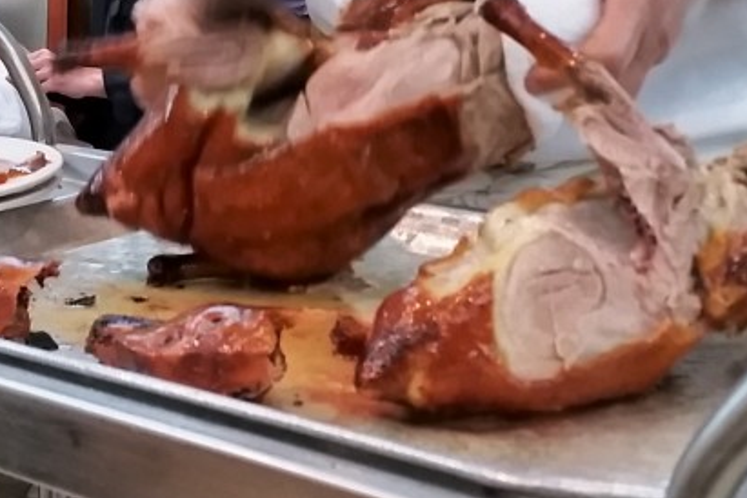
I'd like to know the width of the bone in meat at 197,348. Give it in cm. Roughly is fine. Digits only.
4
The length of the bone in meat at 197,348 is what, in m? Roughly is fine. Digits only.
0.10
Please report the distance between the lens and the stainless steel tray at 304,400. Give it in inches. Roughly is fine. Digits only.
44
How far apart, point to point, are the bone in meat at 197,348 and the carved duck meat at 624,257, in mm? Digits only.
230
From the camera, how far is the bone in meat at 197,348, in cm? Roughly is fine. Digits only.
113
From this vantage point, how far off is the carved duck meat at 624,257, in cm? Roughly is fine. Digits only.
114
